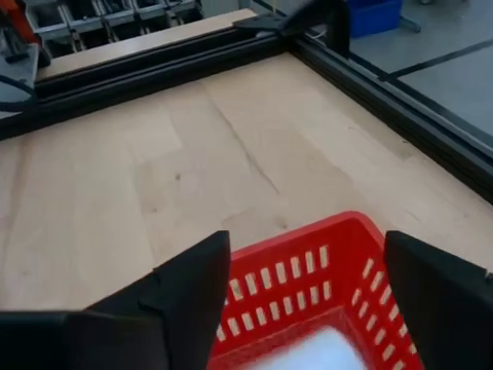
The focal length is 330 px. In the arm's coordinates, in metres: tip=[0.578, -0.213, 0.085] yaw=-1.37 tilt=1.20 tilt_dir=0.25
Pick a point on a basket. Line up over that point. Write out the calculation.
Basket: at (298, 278)
Spot straight below the gripper: (311, 338)
Error right in the picture: about -0.003 m
Error up in the picture: about 0.014 m
Picture right, in the arm's axes = (cos(yaw), sin(yaw)) = (cos(-1.37), sin(-1.37)) = (0.199, -0.980)
Picture up, in the arm's axes = (-sin(yaw), cos(yaw)) = (0.980, 0.199)
Move = error right * picture right + error up * picture up = -0.003 * (0.199, -0.980) + 0.014 * (0.980, 0.199) = (0.013, 0.006) m
Target = tip + move = (0.578, -0.213) + (0.013, 0.006) = (0.591, -0.207) m
Distance to move = sqrt(0.013^2 + 0.006^2) = 0.014 m
Lined up before the move (within 0.02 m)? 0.014 < 0.02, so yes
